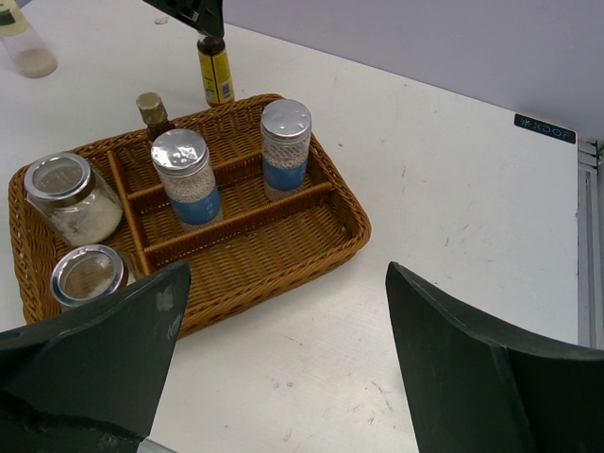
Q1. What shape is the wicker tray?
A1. It is rectangular with rounded corners.

Q2. Depth to the surface at (542, 96), please.
A2. approximately 64.5 cm

Q3. Which is closer to where the photo was taken from, the slim amber yellow-labelled bottle seen at (217, 71) or the surface at (126, 314)?
A3. the surface at (126, 314)

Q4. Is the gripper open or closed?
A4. The gripper is open.

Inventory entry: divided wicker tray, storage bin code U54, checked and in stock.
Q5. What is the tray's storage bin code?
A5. U54

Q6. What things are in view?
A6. Wicker tray, jars, shakers, bottles, table, gripper

